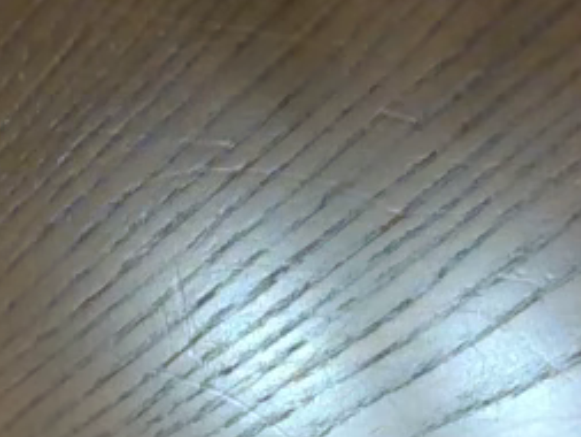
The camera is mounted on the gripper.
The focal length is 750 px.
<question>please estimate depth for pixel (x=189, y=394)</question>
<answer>~0.161 m</answer>
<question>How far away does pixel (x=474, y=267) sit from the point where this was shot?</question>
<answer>~0.152 m</answer>
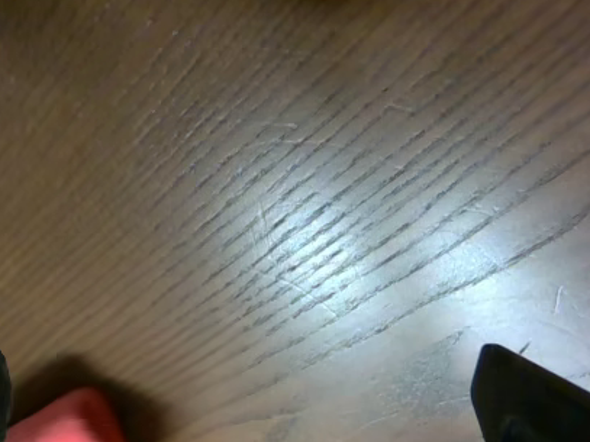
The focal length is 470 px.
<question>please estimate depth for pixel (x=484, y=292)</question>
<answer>~0.164 m</answer>
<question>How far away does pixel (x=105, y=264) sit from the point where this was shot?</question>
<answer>~0.163 m</answer>
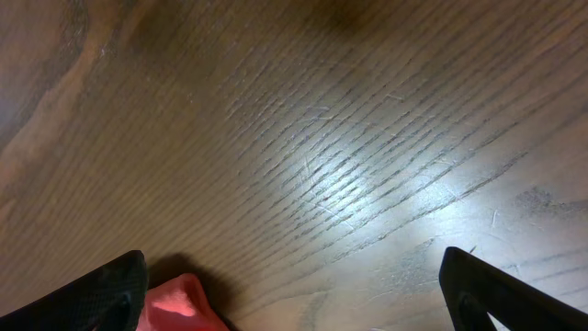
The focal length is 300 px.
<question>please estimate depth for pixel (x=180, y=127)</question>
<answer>~0.151 m</answer>
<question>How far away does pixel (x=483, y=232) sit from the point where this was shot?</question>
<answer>~0.158 m</answer>
